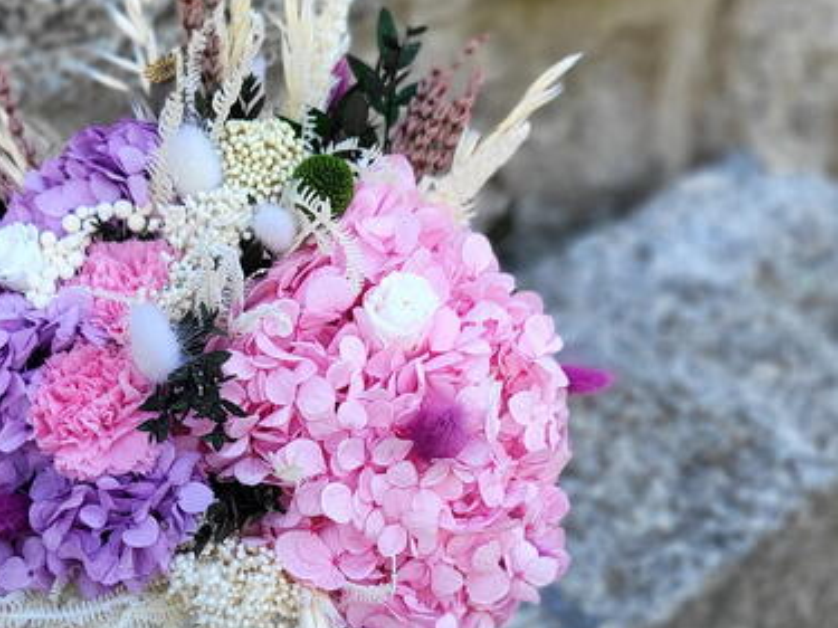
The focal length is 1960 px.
Question: How far is the point at (365, 410) from me, looking through this camera? Roughly is fine.
Answer: 737 mm

Question: What's the range from the camera to the white foliage sprig at (494, 146)? Roughly is fine.
Answer: 788 mm

Question: Depth to the dried flower arrangement at (211, 378), please. Roughly is fine.
Answer: 734 mm

Question: If you stretched a string from the white foliage sprig at (494, 146) straight to the dried flower arrangement at (211, 378), how long would it be? Roughly is fine.
Answer: 156 mm

Question: Determine whether the point at (235, 132) is positioned at a distance of less than 500 mm from the camera. Yes or no?
Answer: No

